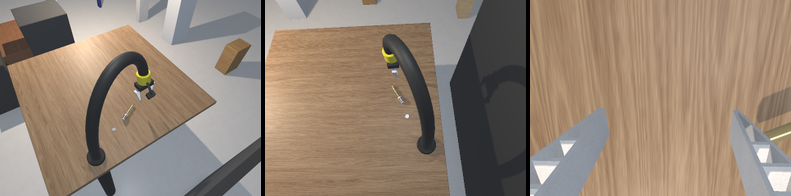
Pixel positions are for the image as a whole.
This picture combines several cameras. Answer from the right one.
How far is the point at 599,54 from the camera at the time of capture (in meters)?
0.159

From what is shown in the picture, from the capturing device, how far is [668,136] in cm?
17.3

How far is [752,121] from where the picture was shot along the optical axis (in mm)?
157

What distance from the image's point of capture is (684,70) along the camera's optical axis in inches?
6.01

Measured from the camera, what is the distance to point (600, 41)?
0.156 metres

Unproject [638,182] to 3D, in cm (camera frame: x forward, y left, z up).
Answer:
(19.4, 1.9, -7.5)

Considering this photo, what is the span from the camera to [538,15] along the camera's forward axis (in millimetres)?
157

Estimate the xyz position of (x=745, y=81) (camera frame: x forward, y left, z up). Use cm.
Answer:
(14.8, -6.1, 1.2)

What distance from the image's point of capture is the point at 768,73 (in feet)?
0.469

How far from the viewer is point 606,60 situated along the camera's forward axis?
0.525 ft

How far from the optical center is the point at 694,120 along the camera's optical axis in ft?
0.539
